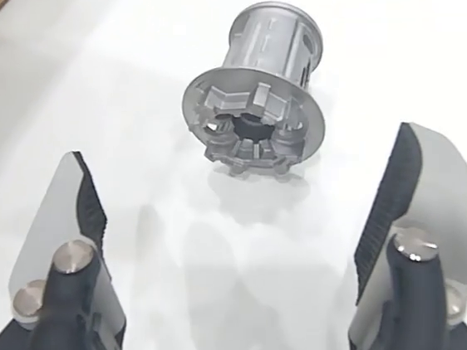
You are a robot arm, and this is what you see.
Is the grey metal flanged cylinder's width under 0.067 m? Yes or no?
Answer:
yes
Estimate the actual length of the grey metal flanged cylinder. In metres, please.
Answer:
0.074 m
